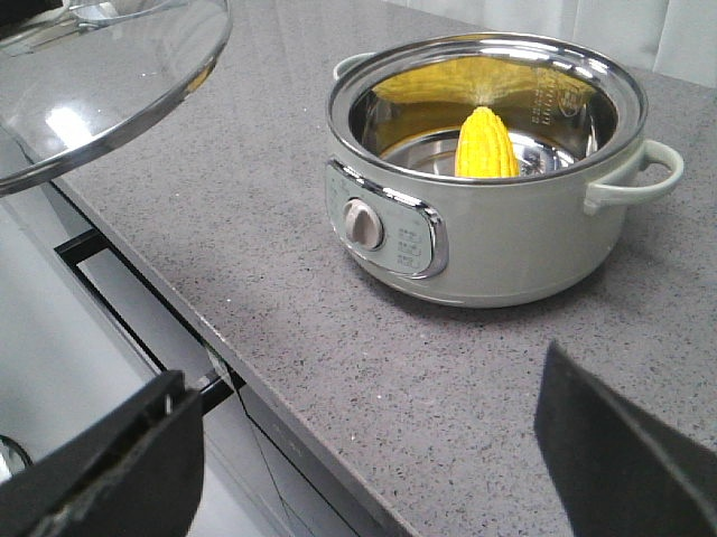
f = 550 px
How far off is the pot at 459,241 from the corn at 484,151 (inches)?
The distance separating the corn at 484,151 and the pot at 459,241 is roughly 4.3 in.
